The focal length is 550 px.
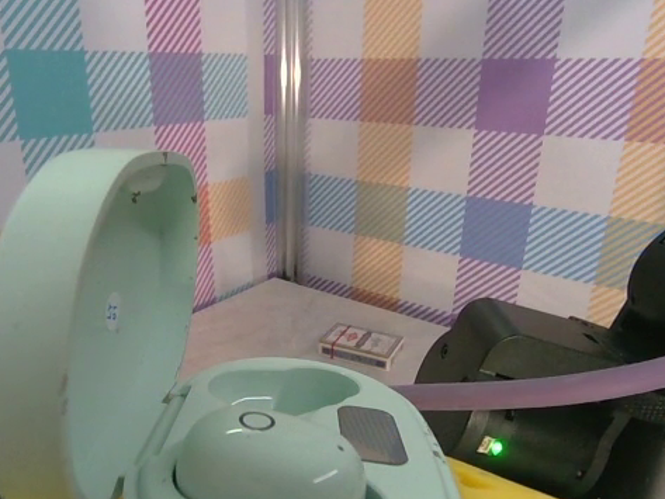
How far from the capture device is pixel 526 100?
711 mm

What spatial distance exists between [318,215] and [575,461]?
0.75 metres

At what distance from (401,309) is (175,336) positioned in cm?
80.7

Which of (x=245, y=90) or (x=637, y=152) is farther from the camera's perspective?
(x=245, y=90)

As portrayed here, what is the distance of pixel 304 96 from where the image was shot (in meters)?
0.89

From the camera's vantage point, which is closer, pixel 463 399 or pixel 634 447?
pixel 463 399

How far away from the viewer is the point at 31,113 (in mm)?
560

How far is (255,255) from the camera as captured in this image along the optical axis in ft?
2.99

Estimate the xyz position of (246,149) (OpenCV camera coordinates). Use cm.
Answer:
(-13.2, -15.3, 85.1)

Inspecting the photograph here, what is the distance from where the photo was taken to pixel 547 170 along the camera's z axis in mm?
717

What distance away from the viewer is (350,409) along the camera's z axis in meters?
0.08

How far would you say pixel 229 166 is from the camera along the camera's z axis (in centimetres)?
82.6

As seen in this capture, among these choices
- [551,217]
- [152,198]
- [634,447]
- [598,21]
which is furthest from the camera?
[551,217]

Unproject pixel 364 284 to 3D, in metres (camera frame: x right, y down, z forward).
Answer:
(0.052, 0.058, 0.911)

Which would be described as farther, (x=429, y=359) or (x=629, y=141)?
(x=629, y=141)

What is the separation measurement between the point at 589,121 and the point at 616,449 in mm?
543

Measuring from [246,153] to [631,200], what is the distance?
52.1 centimetres

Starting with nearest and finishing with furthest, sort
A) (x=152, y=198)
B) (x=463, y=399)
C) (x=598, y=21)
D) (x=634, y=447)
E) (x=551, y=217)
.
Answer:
(x=152, y=198) → (x=463, y=399) → (x=634, y=447) → (x=598, y=21) → (x=551, y=217)

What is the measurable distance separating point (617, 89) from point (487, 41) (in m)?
0.17

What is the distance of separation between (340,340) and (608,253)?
344 millimetres

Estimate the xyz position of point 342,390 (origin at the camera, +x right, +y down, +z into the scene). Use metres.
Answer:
(0.002, 0.024, 0.093)

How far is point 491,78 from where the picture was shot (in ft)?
2.39

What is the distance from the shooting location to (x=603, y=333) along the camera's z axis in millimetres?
233
